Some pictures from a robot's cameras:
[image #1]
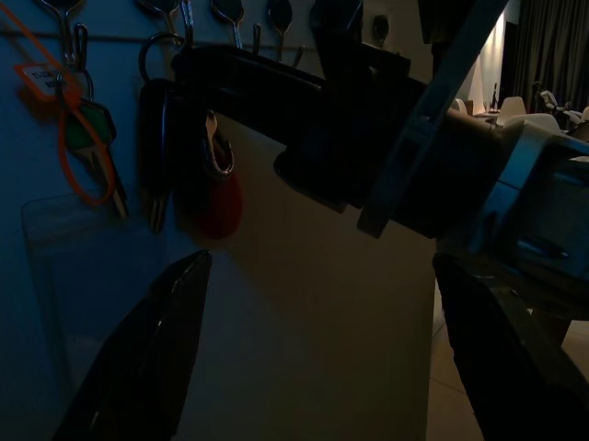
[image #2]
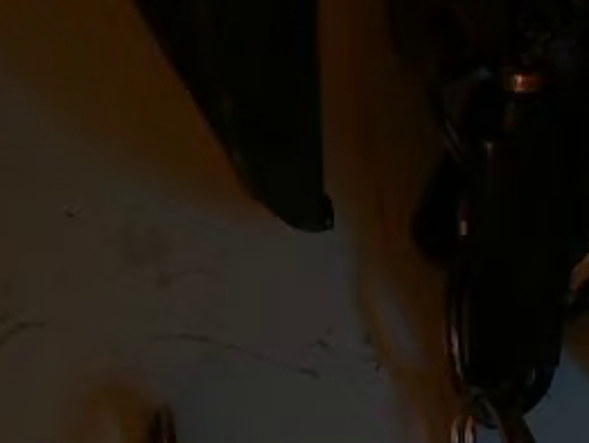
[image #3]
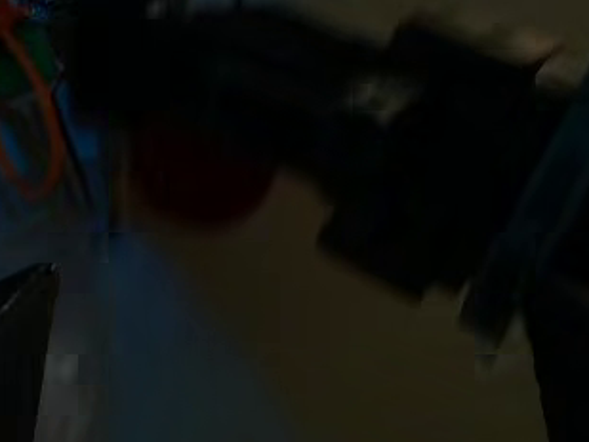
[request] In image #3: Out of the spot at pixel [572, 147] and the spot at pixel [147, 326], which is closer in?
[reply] The spot at pixel [572, 147] is closest.
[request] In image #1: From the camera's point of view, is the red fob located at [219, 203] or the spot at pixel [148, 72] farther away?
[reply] Farther: the red fob located at [219, 203]
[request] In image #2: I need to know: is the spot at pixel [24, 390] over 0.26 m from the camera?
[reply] Nope.
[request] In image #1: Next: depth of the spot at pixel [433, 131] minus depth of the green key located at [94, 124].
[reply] Looks like -0.039 m.
